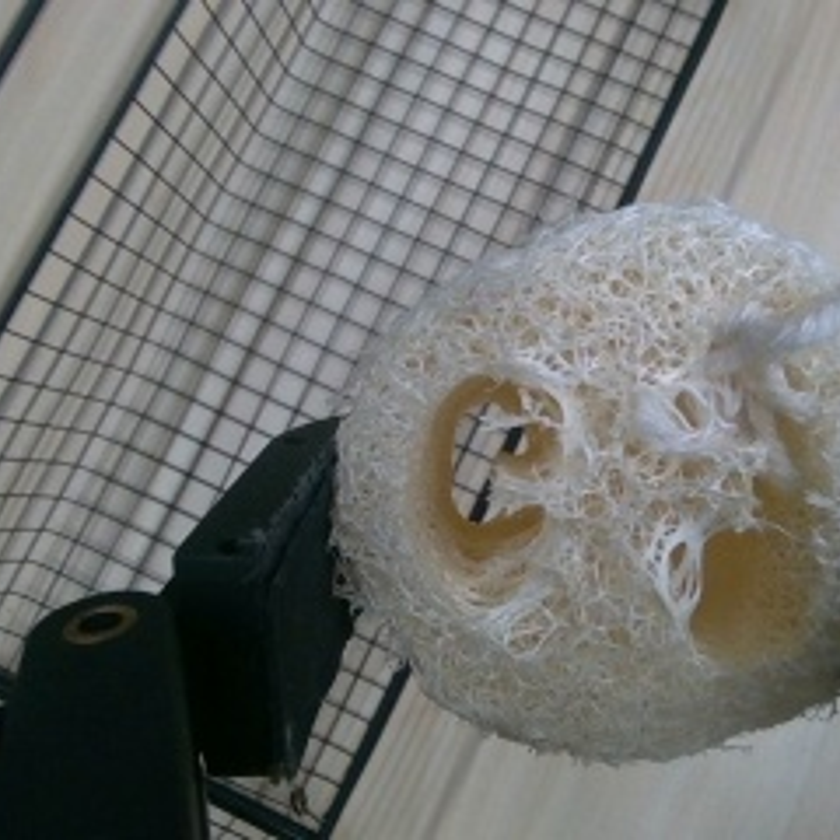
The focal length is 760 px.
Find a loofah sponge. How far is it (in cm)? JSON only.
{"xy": [624, 477], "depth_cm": 6.5}
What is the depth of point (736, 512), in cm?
6.6
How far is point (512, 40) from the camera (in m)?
0.299
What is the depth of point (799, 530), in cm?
6.5
